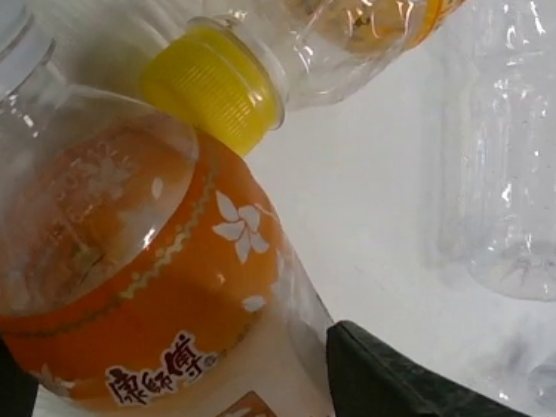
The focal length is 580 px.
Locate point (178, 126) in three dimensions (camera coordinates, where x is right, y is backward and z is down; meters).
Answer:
(-0.018, -0.106, -0.015)

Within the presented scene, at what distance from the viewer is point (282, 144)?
191 mm

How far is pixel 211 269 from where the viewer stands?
3.83 inches

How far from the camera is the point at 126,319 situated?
3.57 inches

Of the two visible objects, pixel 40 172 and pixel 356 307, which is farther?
pixel 356 307

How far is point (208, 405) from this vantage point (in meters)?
0.11

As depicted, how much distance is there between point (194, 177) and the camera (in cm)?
9.9

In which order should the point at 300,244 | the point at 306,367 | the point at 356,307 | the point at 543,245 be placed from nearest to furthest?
1. the point at 306,367
2. the point at 300,244
3. the point at 356,307
4. the point at 543,245

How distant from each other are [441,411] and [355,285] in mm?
147

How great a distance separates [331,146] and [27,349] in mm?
137

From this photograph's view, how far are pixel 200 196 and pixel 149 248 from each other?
13mm

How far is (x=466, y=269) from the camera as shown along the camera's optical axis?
0.30 m

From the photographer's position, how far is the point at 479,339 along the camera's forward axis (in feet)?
1.08

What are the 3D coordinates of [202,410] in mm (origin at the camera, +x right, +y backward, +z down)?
(-15, -109, 39)

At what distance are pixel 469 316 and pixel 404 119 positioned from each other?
131 mm

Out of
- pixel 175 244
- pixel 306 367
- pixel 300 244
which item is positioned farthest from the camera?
pixel 300 244

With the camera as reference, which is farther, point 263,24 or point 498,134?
point 498,134

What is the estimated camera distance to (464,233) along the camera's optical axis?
28.9cm

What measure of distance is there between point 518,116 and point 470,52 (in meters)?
0.04

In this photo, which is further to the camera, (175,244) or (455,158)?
(455,158)

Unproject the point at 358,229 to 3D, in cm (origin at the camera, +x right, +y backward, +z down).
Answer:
(3.0, -22.9, 0.8)

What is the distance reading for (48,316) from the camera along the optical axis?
9.0cm
